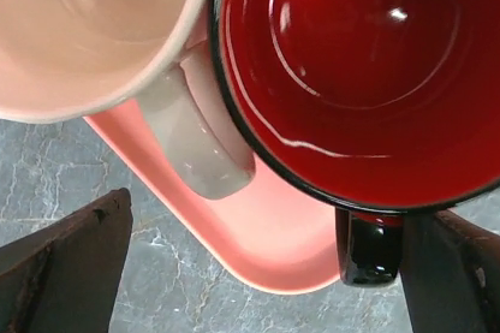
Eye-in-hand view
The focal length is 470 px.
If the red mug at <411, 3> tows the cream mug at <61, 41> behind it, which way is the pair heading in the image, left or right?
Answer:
right
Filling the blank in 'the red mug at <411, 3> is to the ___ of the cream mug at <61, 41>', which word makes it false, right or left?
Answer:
left
